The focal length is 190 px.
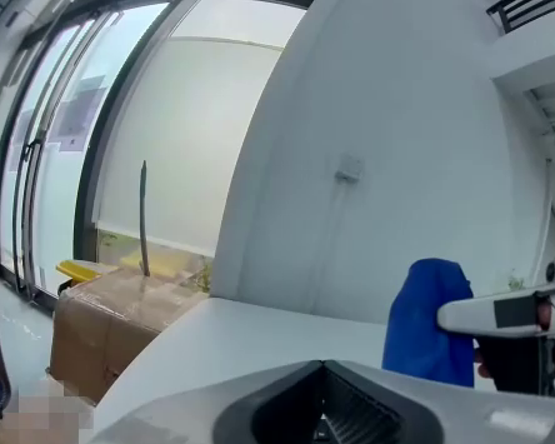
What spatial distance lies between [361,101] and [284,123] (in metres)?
0.31

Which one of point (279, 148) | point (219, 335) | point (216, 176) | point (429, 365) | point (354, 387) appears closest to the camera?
point (354, 387)

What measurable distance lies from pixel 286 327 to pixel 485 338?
1.407 feet

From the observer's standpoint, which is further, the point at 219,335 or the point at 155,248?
the point at 155,248

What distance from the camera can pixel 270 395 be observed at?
0.05 meters

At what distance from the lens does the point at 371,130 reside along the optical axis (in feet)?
2.10

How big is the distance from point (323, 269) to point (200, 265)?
703 millimetres

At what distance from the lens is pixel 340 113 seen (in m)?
0.64

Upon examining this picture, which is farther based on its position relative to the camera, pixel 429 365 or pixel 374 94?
pixel 374 94

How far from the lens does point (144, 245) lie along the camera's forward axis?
64.0cm

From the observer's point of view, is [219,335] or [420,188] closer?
[219,335]

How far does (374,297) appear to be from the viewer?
2.086 ft

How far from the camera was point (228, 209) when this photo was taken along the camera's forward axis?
23.97 inches

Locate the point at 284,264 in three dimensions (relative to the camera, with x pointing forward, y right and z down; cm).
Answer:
(63.0, 2.1, 14.3)

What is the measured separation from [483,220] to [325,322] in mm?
1001

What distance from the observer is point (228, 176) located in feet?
3.15

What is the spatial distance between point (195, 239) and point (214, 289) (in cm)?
45.0

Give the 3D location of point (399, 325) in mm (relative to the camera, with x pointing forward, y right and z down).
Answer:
(113, 95, 80)

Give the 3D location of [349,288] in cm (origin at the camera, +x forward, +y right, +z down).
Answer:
(63.5, 26.5, 24.4)

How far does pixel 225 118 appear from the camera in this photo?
95.5cm

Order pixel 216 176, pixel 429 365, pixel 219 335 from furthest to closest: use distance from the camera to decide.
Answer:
1. pixel 216 176
2. pixel 219 335
3. pixel 429 365

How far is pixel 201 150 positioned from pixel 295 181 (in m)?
0.60

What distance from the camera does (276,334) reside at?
38.6 centimetres
